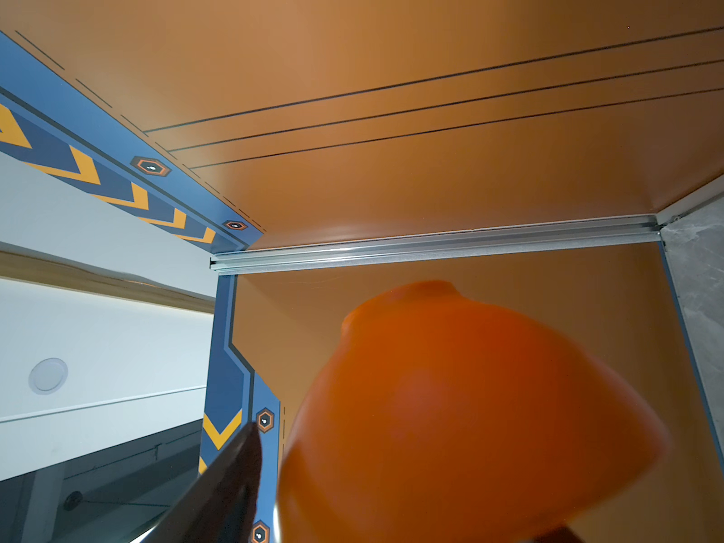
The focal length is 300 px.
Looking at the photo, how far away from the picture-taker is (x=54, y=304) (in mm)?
1326

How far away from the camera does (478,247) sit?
0.660m

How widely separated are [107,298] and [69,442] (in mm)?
620

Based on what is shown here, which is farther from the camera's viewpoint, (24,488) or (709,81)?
(24,488)

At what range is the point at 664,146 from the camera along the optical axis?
1.302 feet

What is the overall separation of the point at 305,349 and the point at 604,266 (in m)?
0.647

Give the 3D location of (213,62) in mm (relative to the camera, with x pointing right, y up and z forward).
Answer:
(-131, 173, 264)

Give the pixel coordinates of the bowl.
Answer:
[475,400]

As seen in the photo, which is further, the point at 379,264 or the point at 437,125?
the point at 379,264

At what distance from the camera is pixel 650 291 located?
597 mm

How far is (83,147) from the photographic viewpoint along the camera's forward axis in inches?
14.35

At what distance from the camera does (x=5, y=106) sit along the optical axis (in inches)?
11.79

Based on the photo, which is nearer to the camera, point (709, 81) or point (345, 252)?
point (709, 81)

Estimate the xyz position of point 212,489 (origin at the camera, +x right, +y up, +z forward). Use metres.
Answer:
(-0.033, -0.044, 0.067)

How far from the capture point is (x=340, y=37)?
0.246 m

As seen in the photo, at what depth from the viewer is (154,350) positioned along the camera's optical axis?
1.825 m

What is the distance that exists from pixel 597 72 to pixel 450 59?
146 mm

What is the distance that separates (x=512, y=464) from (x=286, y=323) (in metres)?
0.685
